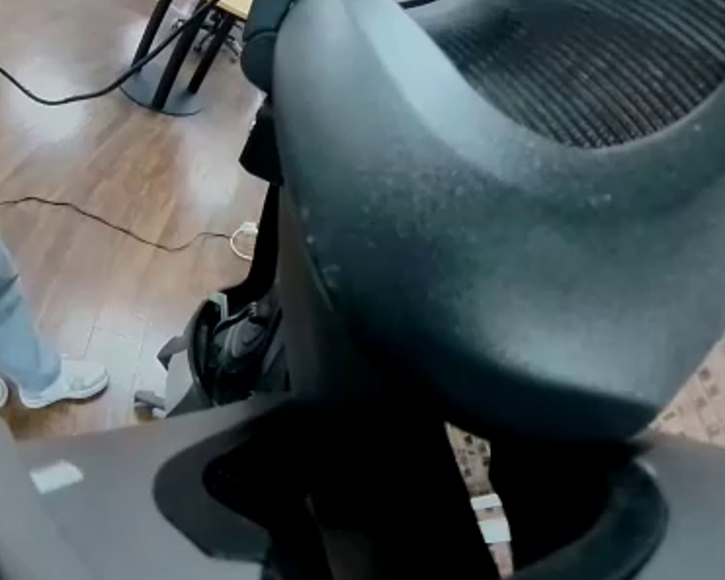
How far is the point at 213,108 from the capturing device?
1685mm

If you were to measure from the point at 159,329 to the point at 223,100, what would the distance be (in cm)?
172.2

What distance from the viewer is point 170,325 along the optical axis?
977 millimetres

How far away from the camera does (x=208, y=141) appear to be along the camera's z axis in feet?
4.949

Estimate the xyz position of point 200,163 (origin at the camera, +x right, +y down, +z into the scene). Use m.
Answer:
(-0.875, -0.640, 1.404)

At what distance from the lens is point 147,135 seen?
1.239 m

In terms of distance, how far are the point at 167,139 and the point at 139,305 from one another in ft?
3.093

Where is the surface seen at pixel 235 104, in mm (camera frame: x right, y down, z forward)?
(-978, -1322, 1872)

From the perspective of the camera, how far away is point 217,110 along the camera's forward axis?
1.702 metres

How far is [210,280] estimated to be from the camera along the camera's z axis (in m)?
1.156

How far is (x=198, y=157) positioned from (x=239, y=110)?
0.746 metres

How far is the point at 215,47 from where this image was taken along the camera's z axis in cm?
138.9

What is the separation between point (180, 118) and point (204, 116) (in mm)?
183

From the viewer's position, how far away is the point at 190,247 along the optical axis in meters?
1.163

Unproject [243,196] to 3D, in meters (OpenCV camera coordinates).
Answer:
(-0.646, -0.484, 1.498)

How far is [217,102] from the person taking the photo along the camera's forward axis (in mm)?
1740
